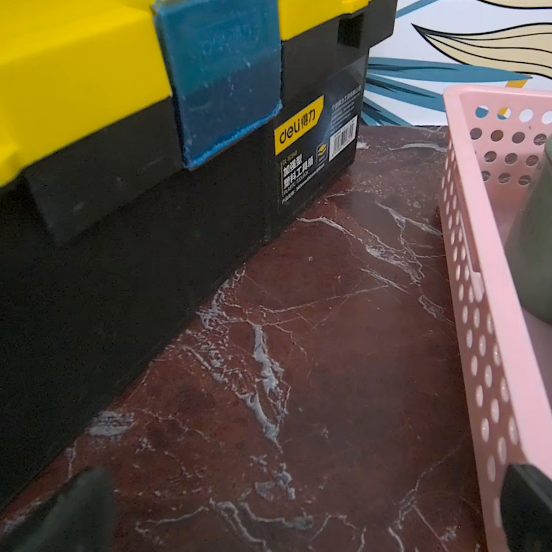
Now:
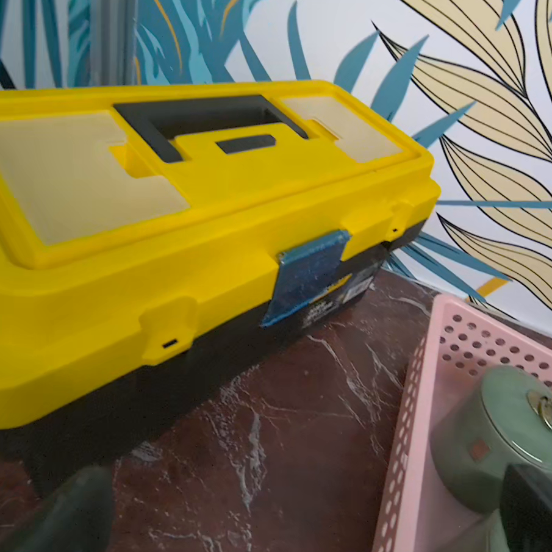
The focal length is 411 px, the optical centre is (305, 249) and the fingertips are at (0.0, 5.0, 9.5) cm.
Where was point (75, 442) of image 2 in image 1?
out of view
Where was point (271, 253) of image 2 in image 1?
[133, 3]
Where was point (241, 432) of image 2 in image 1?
[241, 353]
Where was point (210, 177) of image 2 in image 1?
out of view
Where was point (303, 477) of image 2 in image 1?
[344, 377]
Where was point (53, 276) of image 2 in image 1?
out of view
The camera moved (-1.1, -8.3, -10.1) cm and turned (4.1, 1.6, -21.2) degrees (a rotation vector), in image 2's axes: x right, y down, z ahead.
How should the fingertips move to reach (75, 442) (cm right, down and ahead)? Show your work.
In image 1: out of view, so can't triangulate
Estimated depth ≈ 21.5 cm
Right of the camera ≈ -12.1 cm
Down from the camera ≈ 9.5 cm
From the fingertips = (right, down, depth) - fingertips = (-12.1, 9.5, 21.5) - (0.0, 5.0, 9.5) = (-12.1, 4.5, 12.0) cm
If I closed now, would that point be between the fingertips? no
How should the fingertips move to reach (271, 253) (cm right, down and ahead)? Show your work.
In image 1: (133, 3)
Lens distortion: small
With the camera's turn undone = (133, 3) rotated by (-4.1, -1.6, 21.2) degrees = (220, -6)
Shift in y = -6 - 253 = -259 px
Pixels from centre = -6 - 249 = -255 px
Depth = (focal length × move down - pixels from centre × move ahead) / shift = (411 × (-8.3) - (-255) × (-10.1)) / (-259) = (-3411.3 - 2575.5) / (-259) = -5986.8 / (-259) = 23.1 cm
Right of the camera = (x - centre x) × depth / focal length = (271 - 305) × 23.1 / 411 = -1.9 cm
Down from the camera = (y - centre y) × depth / focal length = (253 - 249) × 23.1 / 411 = 0.2 cm
From the fingertips = (right, down, depth) - fingertips = (-1.9, 0.2, 23.1) - (0.0, 5.0, 9.5) = (-1.9, -4.8, 13.6) cm
If I closed now, would that point be between the fingertips? no
